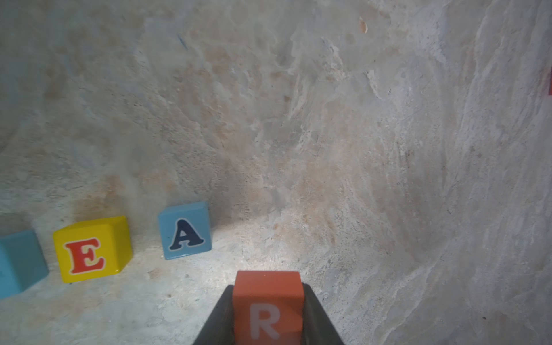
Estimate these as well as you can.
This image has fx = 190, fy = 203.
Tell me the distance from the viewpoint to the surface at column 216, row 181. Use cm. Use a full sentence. The range from the camera to the surface at column 216, row 181 is 13.7 cm.
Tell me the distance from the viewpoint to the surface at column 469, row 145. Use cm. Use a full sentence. The range from the camera to the surface at column 469, row 145 is 19.5 cm.
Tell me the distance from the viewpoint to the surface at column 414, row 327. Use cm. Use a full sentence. The range from the camera to the surface at column 414, row 327 is 20.0 cm.
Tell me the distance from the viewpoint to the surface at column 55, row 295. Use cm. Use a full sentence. The range from the camera to the surface at column 55, row 295 is 12.0 cm.
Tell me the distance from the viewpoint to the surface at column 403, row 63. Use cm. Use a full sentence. The range from the camera to the surface at column 403, row 63 is 16.6 cm.
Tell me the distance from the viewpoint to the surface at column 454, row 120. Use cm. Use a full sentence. The range from the camera to the surface at column 454, row 120 is 18.7 cm.
